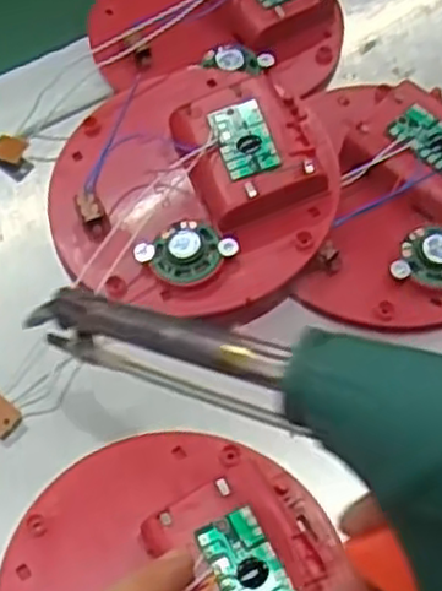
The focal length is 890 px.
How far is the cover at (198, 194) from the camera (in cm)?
38.2
